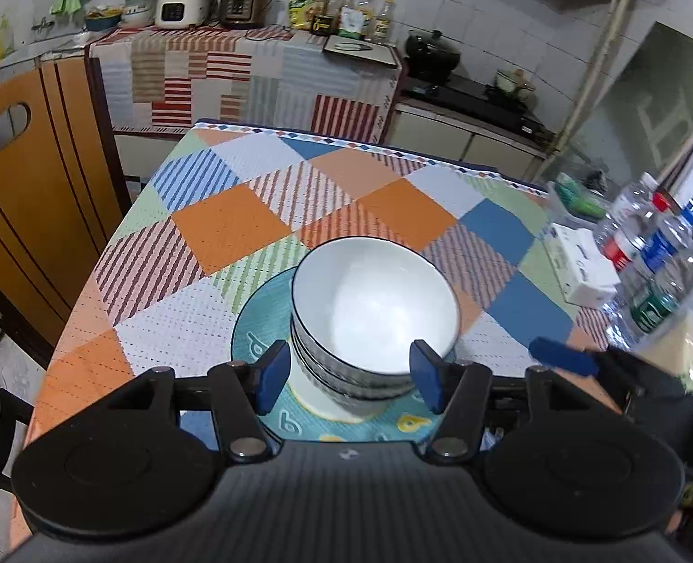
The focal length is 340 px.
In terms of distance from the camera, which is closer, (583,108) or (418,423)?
(418,423)

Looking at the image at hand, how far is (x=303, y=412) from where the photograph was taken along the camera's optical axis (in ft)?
0.882

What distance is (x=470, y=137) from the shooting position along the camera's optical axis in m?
1.288

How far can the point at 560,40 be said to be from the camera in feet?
3.677

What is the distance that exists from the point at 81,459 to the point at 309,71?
1327mm

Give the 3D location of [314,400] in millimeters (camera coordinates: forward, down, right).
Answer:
(279, 101, -27)

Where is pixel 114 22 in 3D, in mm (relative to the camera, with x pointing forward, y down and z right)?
(993, -1219, -1116)

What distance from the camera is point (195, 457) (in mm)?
55

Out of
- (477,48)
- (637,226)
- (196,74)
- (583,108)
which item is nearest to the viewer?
(637,226)

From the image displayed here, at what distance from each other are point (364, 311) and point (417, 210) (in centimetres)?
30.7

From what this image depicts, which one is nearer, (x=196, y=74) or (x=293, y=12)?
(x=196, y=74)

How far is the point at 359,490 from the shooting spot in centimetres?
5.2

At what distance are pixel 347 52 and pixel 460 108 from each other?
0.522 metres

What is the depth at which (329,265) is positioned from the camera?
0.842 feet

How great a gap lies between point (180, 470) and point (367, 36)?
1695mm

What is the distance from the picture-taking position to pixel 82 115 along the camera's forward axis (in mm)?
399

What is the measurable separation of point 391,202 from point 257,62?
0.962m

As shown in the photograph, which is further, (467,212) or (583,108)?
(583,108)

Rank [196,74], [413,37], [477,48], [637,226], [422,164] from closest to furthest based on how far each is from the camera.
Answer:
[637,226] < [422,164] < [196,74] < [413,37] < [477,48]

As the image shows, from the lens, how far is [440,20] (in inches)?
48.36

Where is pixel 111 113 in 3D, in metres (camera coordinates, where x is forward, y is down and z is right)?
(1.139, -0.742, -1.056)

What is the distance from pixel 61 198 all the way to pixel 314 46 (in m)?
1.044

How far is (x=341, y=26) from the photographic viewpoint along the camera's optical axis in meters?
1.204
